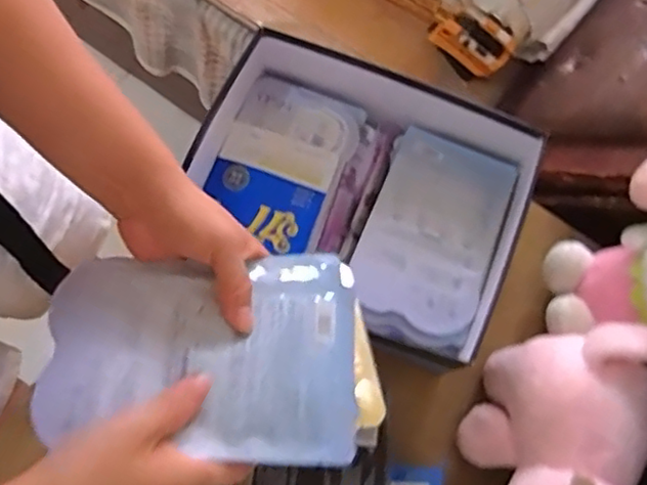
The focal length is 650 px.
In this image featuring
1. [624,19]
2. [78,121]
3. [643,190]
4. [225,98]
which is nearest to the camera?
[78,121]

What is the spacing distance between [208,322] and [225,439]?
77 mm

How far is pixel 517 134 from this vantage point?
603mm

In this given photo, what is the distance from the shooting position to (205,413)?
395mm

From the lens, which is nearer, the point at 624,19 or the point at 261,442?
the point at 261,442

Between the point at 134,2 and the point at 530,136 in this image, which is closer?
the point at 530,136

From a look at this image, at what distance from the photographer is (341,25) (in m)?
0.853

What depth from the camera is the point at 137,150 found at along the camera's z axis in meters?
0.399

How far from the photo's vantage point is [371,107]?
2.155 feet

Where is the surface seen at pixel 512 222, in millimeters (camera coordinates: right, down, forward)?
(181, -19, 620)

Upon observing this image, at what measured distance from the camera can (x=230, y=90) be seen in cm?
64.2

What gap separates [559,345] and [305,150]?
0.972ft

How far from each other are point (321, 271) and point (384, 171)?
0.225 m

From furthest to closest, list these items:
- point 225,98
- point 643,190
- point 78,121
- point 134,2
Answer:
point 134,2 → point 225,98 → point 643,190 → point 78,121

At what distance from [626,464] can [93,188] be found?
44.4 cm

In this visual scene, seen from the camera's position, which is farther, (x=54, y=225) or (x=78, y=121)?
(x=54, y=225)

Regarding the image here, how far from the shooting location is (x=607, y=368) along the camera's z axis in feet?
1.692

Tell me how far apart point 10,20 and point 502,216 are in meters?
0.452

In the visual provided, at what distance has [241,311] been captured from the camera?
41.6 cm

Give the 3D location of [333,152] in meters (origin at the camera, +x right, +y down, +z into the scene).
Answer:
(0.010, -0.088, 0.636)

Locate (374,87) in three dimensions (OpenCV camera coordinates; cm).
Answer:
(4.9, -15.0, 62.3)

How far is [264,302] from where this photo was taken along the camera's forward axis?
435 mm

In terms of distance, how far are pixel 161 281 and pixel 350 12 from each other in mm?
562
